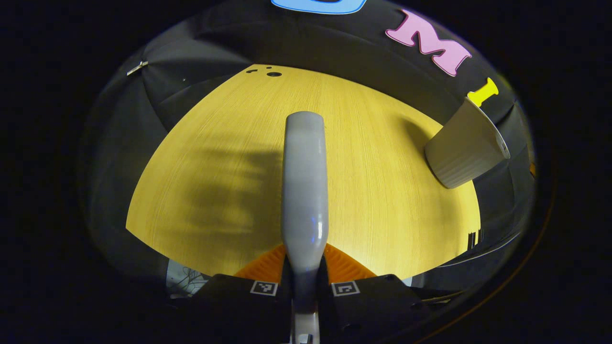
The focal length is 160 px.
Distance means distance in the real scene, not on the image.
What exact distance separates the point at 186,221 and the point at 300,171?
209 millimetres

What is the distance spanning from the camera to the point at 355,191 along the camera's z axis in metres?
0.266

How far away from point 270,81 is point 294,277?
0.530 metres

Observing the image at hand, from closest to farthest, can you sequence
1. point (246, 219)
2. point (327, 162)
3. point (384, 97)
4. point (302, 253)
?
1. point (302, 253)
2. point (246, 219)
3. point (327, 162)
4. point (384, 97)

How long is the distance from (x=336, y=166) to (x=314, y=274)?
0.223m

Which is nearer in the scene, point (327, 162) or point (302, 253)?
point (302, 253)

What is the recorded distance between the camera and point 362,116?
38.2 cm

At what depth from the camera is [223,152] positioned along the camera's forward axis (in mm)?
250

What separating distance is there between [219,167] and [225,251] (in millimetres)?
156

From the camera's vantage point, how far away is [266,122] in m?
0.306

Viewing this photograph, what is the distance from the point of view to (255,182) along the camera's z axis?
9.31 inches

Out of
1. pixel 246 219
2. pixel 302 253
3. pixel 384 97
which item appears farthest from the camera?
pixel 384 97

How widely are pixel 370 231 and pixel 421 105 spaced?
705mm

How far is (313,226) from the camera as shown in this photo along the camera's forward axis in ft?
0.339

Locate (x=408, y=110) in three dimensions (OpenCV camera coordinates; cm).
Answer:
(44.8, -32.1, 50.0)

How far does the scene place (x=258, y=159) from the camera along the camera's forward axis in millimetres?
258

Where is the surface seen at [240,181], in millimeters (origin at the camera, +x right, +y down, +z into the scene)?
(-106, 13, 233)

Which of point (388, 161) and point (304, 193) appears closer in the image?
point (304, 193)

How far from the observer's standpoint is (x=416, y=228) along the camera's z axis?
245mm

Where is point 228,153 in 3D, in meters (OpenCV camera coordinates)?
(-0.140, -0.044, 0.252)

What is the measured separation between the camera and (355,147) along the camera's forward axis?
1.038ft

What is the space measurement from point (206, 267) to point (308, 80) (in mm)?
616

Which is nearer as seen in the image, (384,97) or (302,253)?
(302,253)
